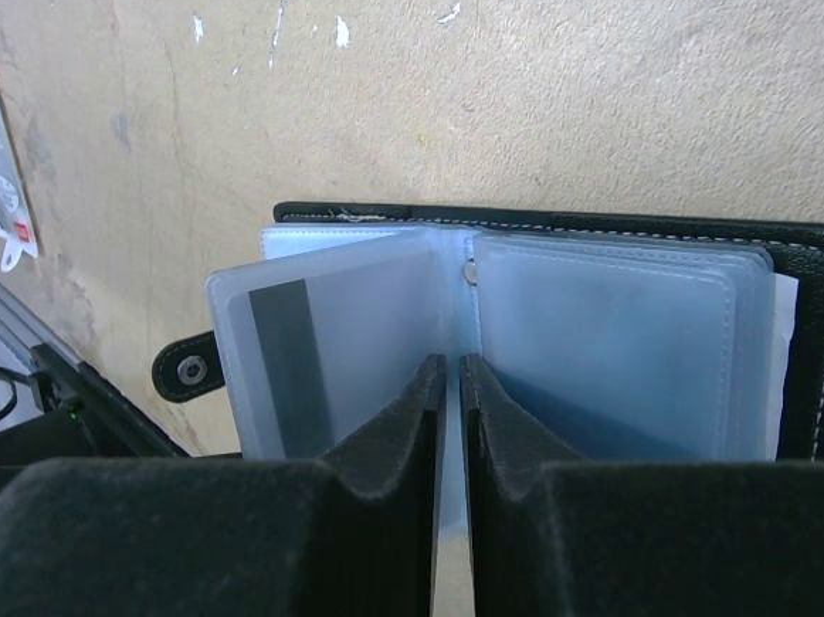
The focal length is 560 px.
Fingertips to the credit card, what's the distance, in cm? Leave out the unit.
4.4
